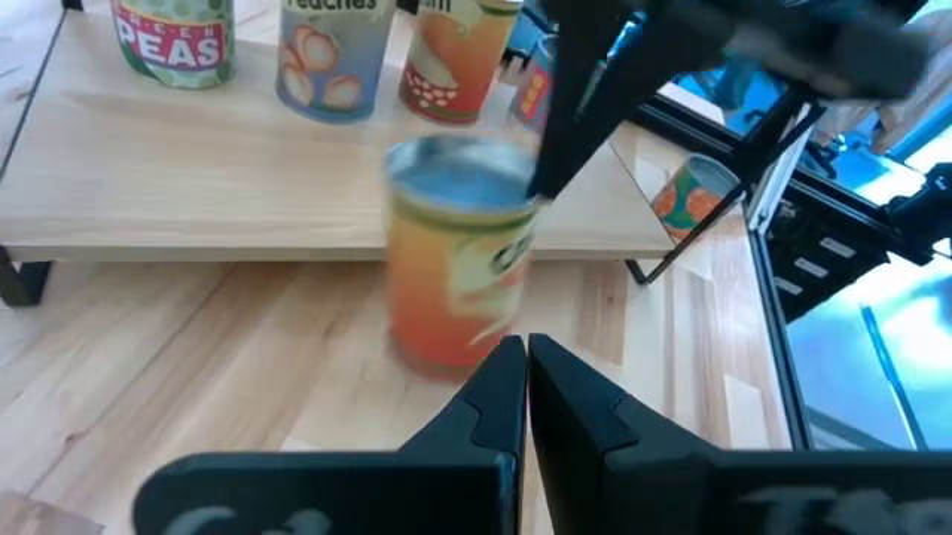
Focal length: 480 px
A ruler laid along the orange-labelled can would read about 111 mm.
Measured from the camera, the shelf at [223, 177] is 266 mm away.
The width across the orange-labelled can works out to 61 mm.
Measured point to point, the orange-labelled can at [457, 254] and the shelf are 159 mm apart.
